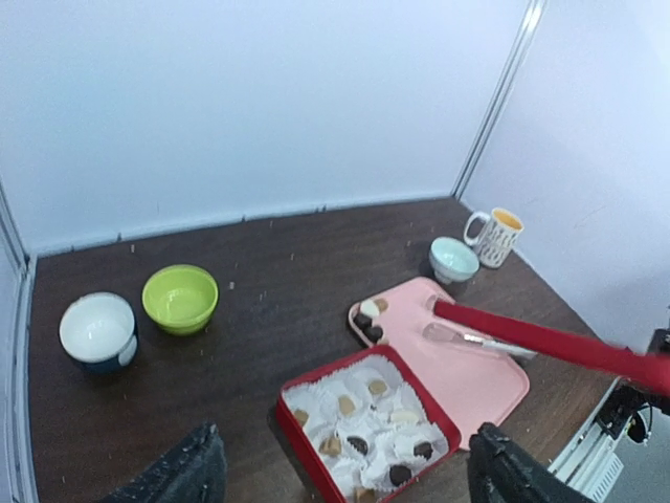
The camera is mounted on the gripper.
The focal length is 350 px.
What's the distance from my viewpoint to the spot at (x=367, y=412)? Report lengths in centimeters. About 44.7 cm.
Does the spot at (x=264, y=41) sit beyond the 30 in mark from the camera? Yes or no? No.
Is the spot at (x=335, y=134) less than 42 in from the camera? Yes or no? Yes.
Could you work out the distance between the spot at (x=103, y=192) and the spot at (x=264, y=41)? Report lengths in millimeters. About 401 mm.
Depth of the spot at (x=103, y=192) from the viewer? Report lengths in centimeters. About 54.2 cm.
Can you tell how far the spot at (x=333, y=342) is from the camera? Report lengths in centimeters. About 54.7 cm.
